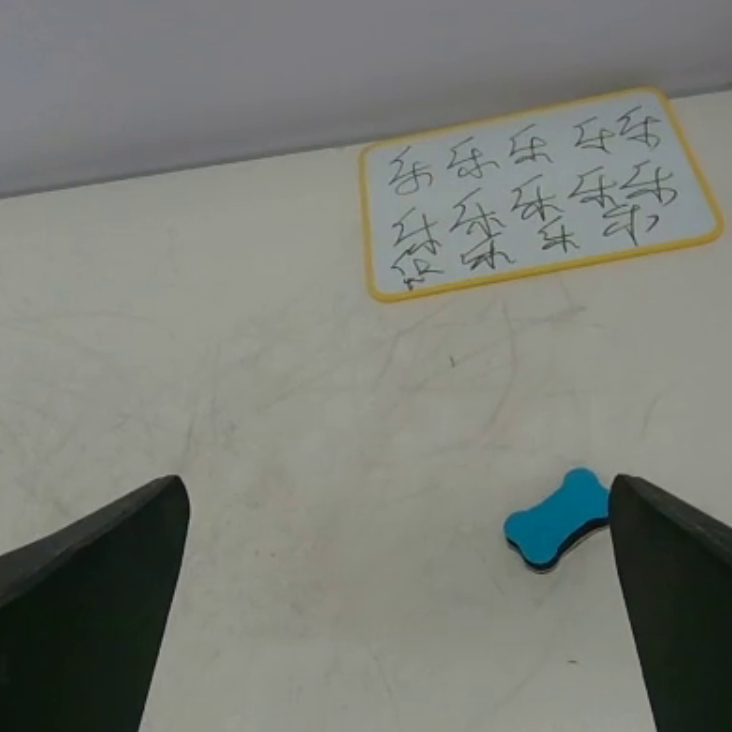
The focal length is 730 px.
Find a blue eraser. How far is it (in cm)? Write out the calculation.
Location: (543, 532)
Endpoints: (518, 552), (601, 487)
Apparent size = sqrt((601 - 518)^2 + (552 - 487)^2) = 105 px
Actual size: about 6.9 cm
Distance = focal length * actual size / apparent size = 730 * 6.9 / 105 = 48.0 cm
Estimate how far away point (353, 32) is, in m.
0.662
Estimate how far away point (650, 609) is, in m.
0.129
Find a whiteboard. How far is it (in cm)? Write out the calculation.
Location: (590, 181)
Endpoints: (364, 227), (693, 161)
Apparent size = sqrt((693 - 364)^2 + (227 - 161)^2) = 336 px
Actual size: about 30.0 cm
Distance = focal length * actual size / apparent size = 730 * 30.0 / 336 = 65.2 cm
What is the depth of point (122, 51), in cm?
68.2
